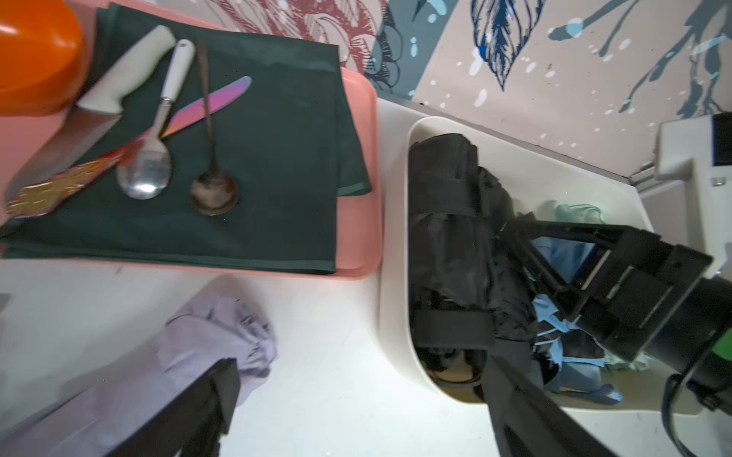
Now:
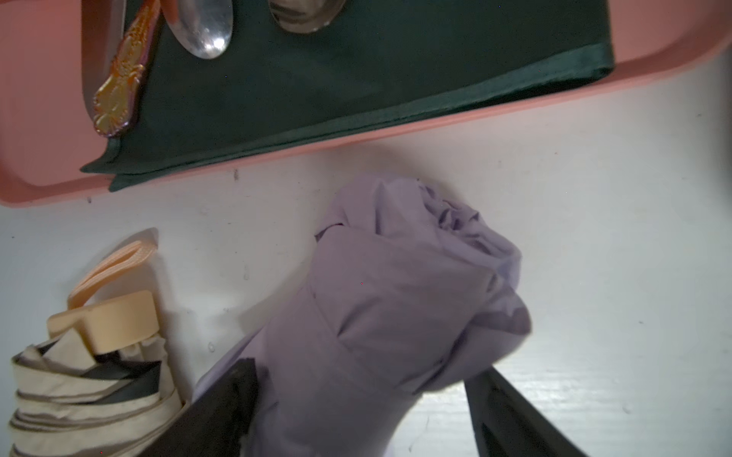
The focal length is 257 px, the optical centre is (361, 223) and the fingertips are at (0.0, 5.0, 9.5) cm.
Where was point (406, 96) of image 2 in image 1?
[248, 256]
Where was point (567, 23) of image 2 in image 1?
[322, 249]
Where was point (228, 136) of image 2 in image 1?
[126, 245]
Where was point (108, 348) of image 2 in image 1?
out of view
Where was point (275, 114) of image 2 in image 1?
[167, 242]
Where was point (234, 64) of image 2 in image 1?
[151, 207]
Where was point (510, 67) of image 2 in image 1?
[298, 258]
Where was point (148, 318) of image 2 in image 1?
out of view
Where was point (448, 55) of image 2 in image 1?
[273, 244]
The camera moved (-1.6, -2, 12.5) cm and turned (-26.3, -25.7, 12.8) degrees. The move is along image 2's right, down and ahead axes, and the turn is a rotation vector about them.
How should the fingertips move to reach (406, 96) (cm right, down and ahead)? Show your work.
In image 1: (248, 256)
Lens distortion: small, but non-square pixels can throw off triangulation
Estimated depth ≈ 11.6 cm
Right of the camera ≈ 2.0 cm
Down from the camera ≈ -5.4 cm
From the fingertips = (right, down, depth) − fingertips = (2.0, -5.4, 11.6) − (0.0, 5.0, 9.5) = (2.0, -10.4, 2.1) cm
Would closing now pinch that exact spot? no
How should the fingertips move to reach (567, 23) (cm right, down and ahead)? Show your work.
In image 1: (322, 249)
Lens distortion: small
Without the rotation = (322, 249) rotated by (26.3, 25.7, -12.8) degrees = (435, 119)
Shift in x = 435 − 567 = -132 px
Pixels from centre = 435 − 361 = 74 px
Depth = (focal length × move right − pixels from centre × move ahead) ÷ shift = (257 × (-1.6) − 74 × 12.5) ÷ (-132) = (-411.2 − 925) ÷ (-132) = -1336.2 ÷ (-132) = 10.1 cm
Right of the camera ≈ 8.1 cm
Down from the camera ≈ -7.3 cm
From the fingertips = (right, down, depth) − fingertips = (8.1, -7.3, 10.1) − (0.0, 5.0, 9.5) = (8.1, -12.3, 0.6) cm
Would closing now pinch that exact spot? no
